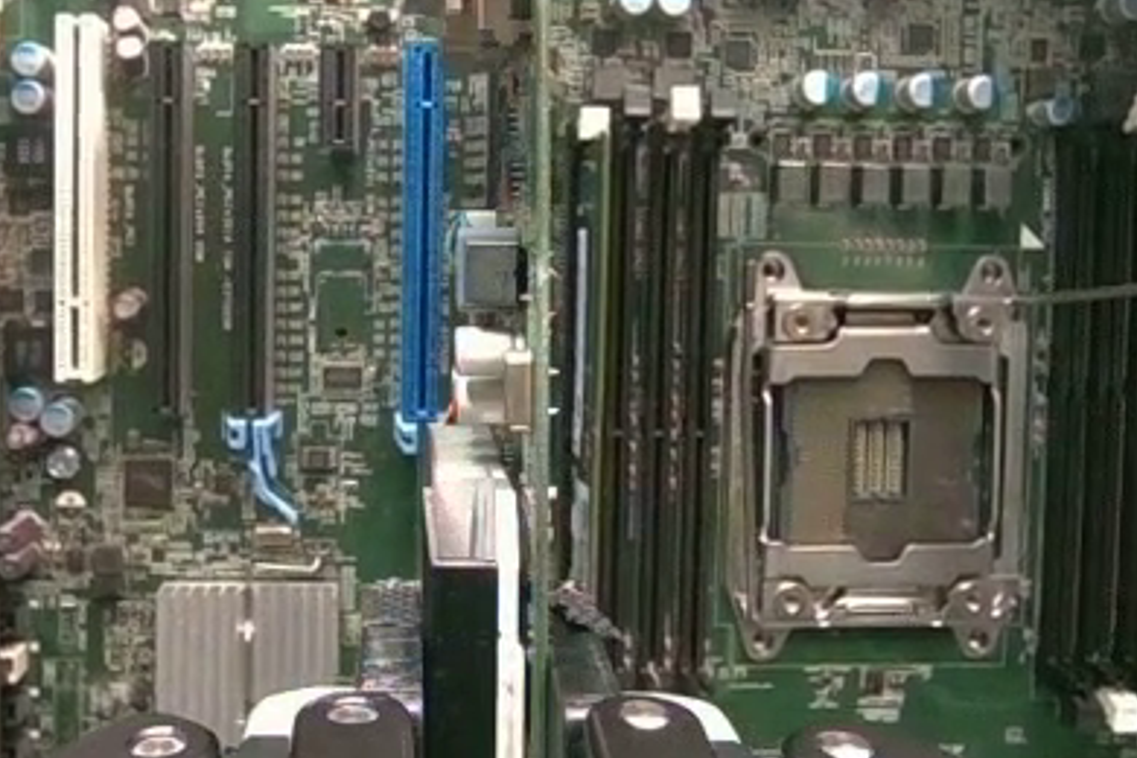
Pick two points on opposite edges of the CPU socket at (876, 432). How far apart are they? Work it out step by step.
True size: about 8.3 cm
Edge pixels: (871, 625), (880, 293)
Apparent size = sqrt((880 - 871)^2 + (625 - 293)^2) = 332 px
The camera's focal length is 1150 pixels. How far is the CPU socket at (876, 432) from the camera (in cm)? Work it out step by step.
Depth = focal length * true size / apparent size = 1150 * 8.3 / 332 = 28.8 cm
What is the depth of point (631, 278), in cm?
28.2
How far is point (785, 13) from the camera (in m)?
0.283
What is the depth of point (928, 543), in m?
0.287
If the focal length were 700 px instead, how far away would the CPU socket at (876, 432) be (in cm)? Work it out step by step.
Depth = focal length * true size / apparent size = 700 * 8.3 / 332 = 17.5 cm
